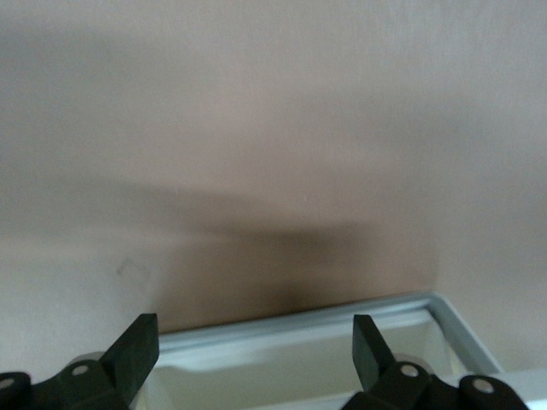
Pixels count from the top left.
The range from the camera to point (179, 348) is 11.6 inches.
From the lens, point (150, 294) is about 11.1 inches away.
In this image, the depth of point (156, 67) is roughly 7.9 inches.
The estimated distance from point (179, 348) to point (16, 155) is 7.8 inches.
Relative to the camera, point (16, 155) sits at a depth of 8.6 inches.
